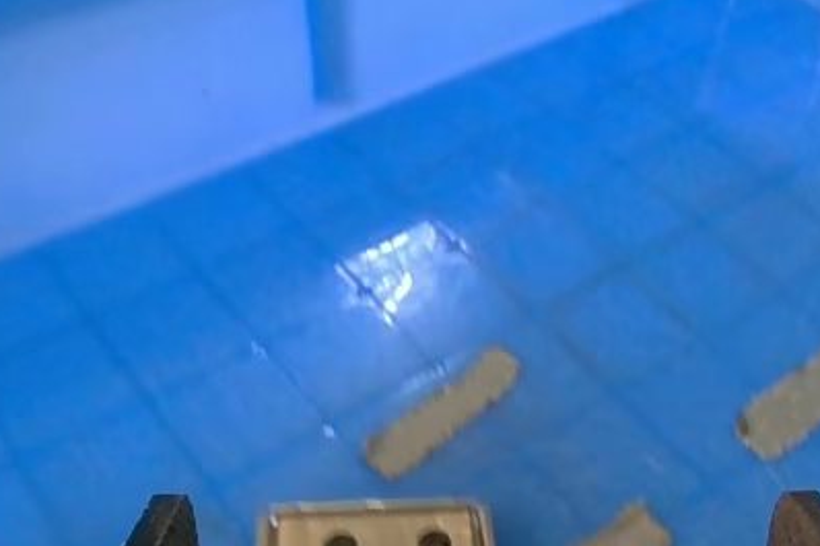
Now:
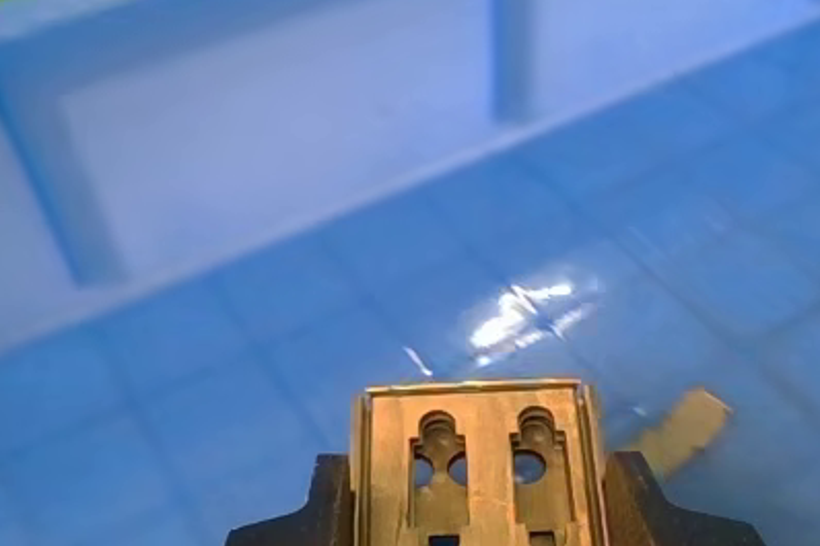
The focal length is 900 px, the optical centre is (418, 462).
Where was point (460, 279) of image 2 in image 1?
[284, 253]
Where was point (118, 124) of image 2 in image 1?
out of view
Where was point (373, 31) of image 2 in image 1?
[190, 18]
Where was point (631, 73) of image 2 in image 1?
[445, 60]
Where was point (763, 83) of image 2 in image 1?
[566, 72]
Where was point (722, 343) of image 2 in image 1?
[516, 307]
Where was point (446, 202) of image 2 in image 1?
[271, 181]
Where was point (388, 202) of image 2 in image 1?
[216, 180]
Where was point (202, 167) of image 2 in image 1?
[28, 146]
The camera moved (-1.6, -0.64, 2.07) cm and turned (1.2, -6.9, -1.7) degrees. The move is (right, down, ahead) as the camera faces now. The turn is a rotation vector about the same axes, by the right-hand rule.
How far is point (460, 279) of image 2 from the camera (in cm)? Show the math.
Match in image 1: (284, 253)
Lens distortion: small
With the camera's turn undone = (284, 253) rotated by (-1.2, 6.9, 1.7) degrees = (400, 273)
Shift in x = 400 − 460 = -60 px
Pixels from centre = 400 − 418 = -18 px
Depth = (focal length × move right − pixels from centre × move ahead) / shift = (900 × (-1.6) − (-18) × 2.07) / (-60) = (-1440 − (-37.26)) / (-60) = -1402.74 / (-60) = 23.4 cm
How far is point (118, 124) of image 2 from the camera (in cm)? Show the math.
Match in image 1: out of view, so can't triangulate
Estimated depth ≈ 19.8 cm
